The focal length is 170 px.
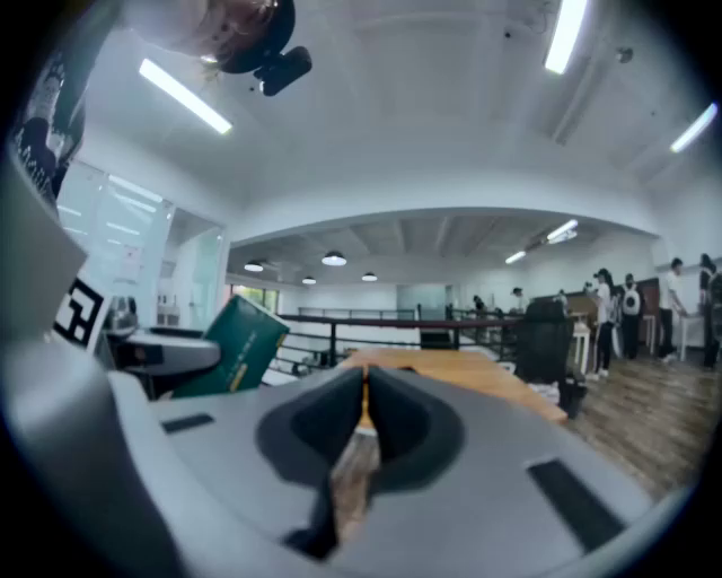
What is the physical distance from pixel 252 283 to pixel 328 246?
3.148 meters

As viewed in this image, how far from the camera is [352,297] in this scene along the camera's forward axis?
7.208 m

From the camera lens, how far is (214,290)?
7.017 feet

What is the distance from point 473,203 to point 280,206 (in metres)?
2.465

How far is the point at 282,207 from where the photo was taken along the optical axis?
85.94 inches

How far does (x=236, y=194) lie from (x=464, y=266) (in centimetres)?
731.6

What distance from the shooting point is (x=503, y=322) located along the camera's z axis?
132.8cm

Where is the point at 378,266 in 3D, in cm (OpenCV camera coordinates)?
(57.9, -76.5, 699.7)

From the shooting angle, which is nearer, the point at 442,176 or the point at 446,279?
the point at 442,176

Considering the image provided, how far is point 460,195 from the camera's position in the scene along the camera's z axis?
151.0cm

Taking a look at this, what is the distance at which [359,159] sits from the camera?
1.939 metres

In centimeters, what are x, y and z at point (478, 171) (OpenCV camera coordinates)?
(129.2, -129.4, 149.6)

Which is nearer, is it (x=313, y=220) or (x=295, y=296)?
(x=313, y=220)

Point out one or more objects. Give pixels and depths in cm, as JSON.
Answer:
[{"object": "packet", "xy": [231, 349], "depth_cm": 15.9}]

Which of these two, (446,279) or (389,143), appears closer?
(389,143)

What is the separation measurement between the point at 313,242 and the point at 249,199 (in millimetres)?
3321

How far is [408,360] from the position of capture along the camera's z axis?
1079 millimetres

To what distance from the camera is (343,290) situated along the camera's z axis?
24.011ft
